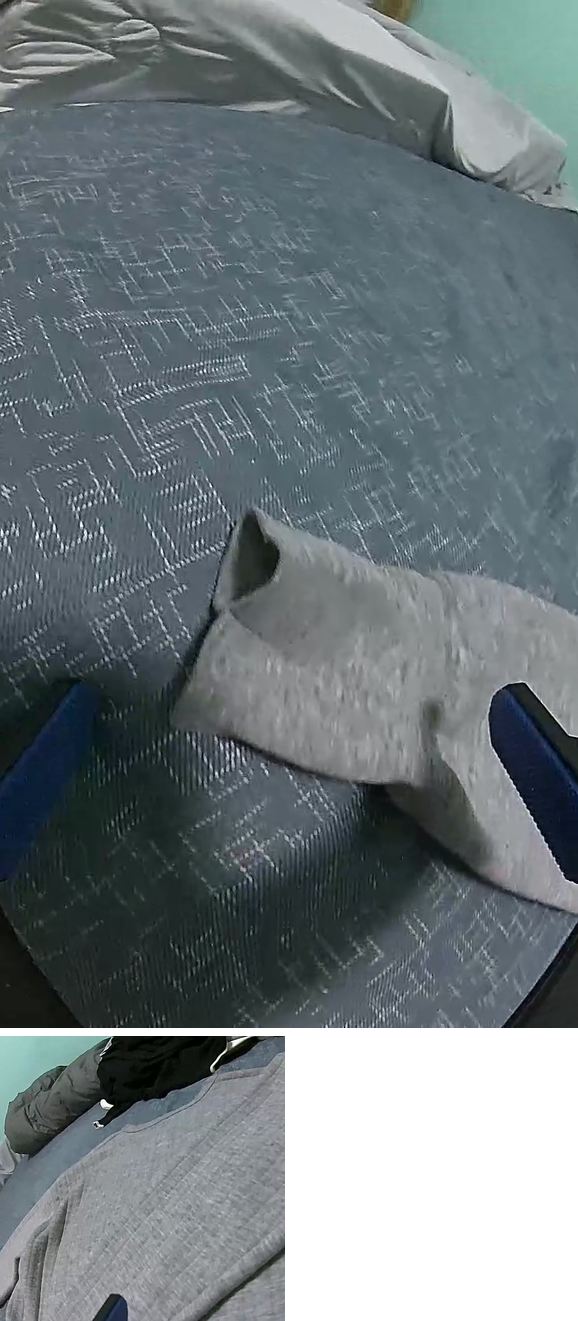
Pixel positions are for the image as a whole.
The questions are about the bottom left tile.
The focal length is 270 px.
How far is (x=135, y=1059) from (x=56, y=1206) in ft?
1.18

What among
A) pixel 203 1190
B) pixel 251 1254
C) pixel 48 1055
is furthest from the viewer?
pixel 48 1055

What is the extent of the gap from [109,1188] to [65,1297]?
0.15 meters

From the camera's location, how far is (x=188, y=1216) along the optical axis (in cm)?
21.4

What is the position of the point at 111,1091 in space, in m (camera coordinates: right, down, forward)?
(-0.085, -0.216, 0.639)

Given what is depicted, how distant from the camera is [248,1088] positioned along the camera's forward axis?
29.8 cm

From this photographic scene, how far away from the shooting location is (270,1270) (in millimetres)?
141

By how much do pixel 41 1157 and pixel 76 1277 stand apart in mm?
761

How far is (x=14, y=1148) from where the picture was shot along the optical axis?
105.7 cm

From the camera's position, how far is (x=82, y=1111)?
0.92 meters

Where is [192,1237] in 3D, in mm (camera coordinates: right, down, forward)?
(37, 44, 196)

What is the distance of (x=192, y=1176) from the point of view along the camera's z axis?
0.808 ft

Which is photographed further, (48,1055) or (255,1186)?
(48,1055)

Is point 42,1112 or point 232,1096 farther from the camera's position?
point 42,1112

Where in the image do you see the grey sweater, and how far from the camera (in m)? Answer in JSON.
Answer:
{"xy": [209, 1201], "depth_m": 0.208}

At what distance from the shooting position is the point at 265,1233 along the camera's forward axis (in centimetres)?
15.5

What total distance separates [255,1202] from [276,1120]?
0.313ft

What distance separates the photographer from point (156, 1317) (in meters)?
0.17
